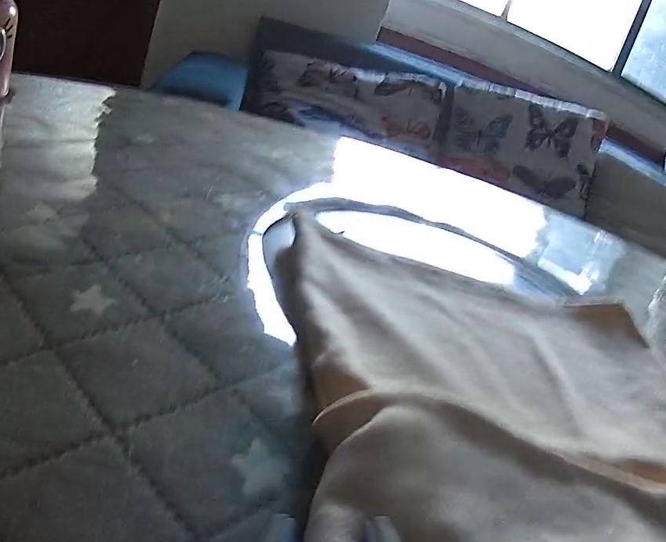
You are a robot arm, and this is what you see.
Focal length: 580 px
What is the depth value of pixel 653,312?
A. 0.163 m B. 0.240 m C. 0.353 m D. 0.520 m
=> D.
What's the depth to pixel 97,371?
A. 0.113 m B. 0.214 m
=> B.
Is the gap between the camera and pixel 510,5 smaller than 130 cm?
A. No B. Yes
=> A.
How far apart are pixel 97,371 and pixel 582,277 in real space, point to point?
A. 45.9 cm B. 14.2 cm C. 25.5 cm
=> A.
